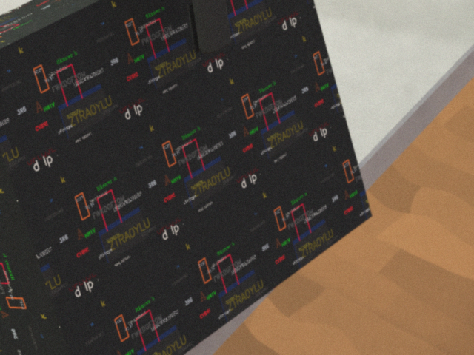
Which sits further from the lens, point (365,318) or point (16,168)? Tell me briefly.
Answer:
It would be point (365,318).
What is the depth value of point (67,285)? Tell me briefly.
Answer:
Looks like 75.2 centimetres.
Is it point (404,112) or point (399,242) that's farther from the camera? Tell me briefly.
Answer:
Point (399,242), I'd say.
Quick one: depth of point (248,152)? Tell me briefly.
Answer:
About 83.9 centimetres.
At what distance from the camera does point (218,194) appear? Tell me briefly.
Answer:
The camera is 82.4 centimetres from point (218,194).
